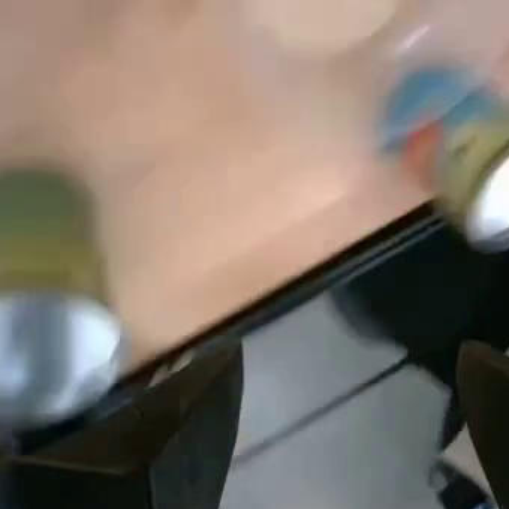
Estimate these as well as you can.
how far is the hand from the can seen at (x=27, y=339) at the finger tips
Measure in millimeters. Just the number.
137
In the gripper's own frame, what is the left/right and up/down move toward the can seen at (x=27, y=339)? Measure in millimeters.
116 left, then 30 down
